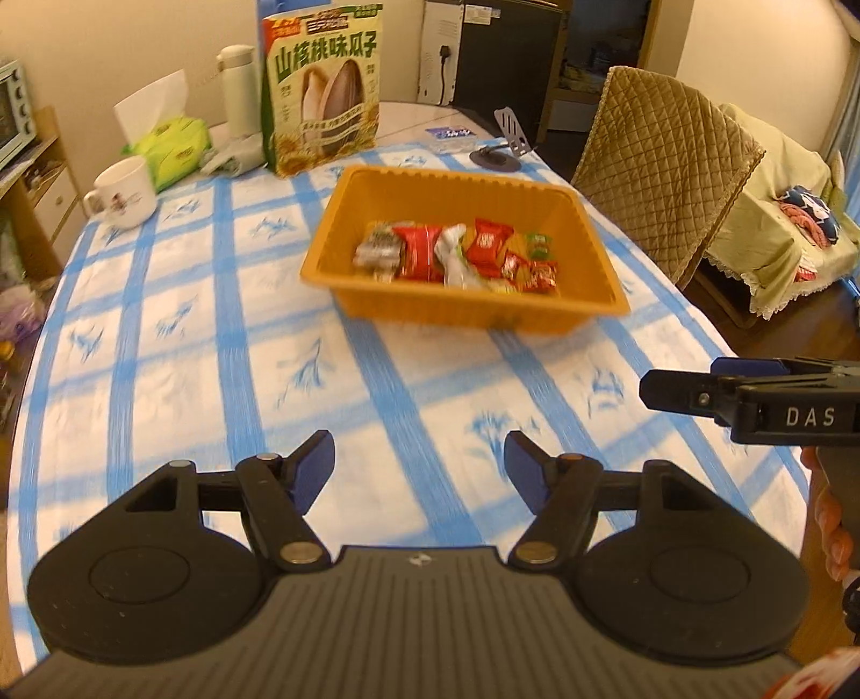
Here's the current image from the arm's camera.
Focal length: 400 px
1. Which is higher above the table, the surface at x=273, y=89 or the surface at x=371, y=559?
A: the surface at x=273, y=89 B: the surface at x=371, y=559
B
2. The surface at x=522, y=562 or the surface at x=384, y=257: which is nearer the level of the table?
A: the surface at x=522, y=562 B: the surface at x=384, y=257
B
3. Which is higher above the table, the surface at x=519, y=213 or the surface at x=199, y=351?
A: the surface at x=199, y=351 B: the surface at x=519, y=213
B
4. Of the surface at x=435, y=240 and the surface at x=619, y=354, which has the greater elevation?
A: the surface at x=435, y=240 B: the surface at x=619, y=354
A
